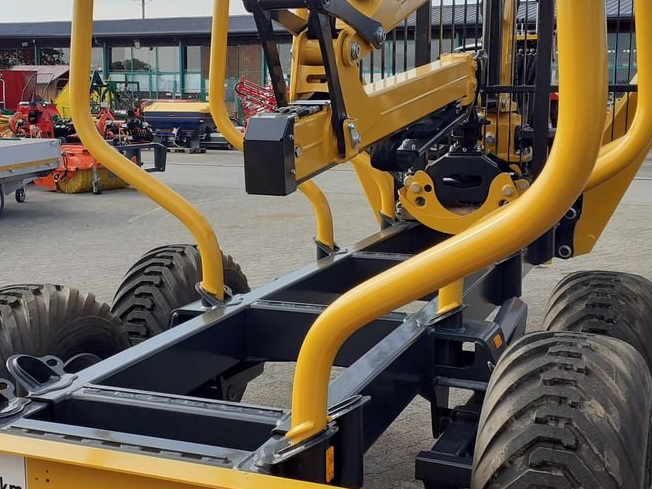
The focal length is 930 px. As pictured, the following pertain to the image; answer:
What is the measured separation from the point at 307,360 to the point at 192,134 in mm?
25101

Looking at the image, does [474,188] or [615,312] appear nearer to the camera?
[615,312]

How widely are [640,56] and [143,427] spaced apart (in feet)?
6.59

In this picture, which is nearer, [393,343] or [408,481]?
[393,343]

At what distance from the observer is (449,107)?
4.91 meters

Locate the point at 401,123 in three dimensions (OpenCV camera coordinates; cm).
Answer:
(33, -53, 405)

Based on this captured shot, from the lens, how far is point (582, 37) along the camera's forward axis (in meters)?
2.06

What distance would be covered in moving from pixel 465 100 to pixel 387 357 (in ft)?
6.70

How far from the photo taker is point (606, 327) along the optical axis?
159 inches

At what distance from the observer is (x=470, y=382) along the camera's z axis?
3817mm

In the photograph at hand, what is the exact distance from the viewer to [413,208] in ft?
16.6

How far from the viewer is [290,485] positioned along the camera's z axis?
2.33 meters

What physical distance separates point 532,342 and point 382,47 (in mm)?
1460

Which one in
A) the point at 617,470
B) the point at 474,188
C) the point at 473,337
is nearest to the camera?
the point at 617,470

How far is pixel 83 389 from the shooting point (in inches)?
127

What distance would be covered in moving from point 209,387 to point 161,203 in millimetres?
864

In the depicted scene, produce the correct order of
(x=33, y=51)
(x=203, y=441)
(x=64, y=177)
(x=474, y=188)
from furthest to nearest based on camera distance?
1. (x=33, y=51)
2. (x=64, y=177)
3. (x=474, y=188)
4. (x=203, y=441)

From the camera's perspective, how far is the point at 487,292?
4.71 m

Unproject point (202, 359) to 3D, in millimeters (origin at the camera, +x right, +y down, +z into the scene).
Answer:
(-519, 483, 3879)

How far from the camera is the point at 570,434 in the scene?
248 cm

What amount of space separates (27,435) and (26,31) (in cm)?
4716

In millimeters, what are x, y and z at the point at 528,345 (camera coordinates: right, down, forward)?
(621, 310, 2870)

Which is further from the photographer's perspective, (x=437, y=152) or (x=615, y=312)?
(x=437, y=152)
